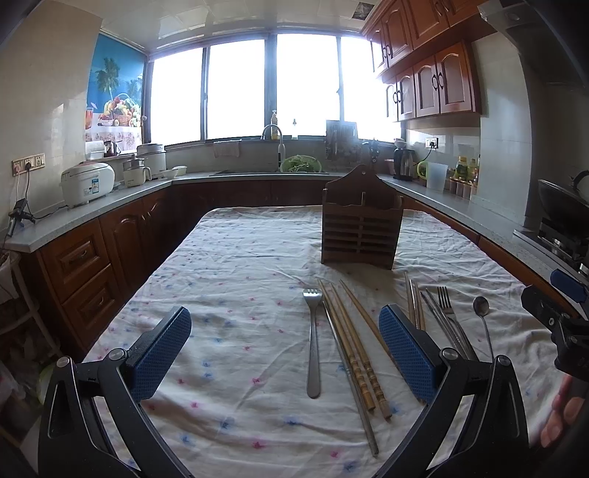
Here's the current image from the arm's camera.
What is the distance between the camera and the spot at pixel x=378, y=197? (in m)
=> about 0.413 metres
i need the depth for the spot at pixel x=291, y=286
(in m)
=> about 0.355 metres
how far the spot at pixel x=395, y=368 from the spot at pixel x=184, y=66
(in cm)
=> about 270.8 centimetres
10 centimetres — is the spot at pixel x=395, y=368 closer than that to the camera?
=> no
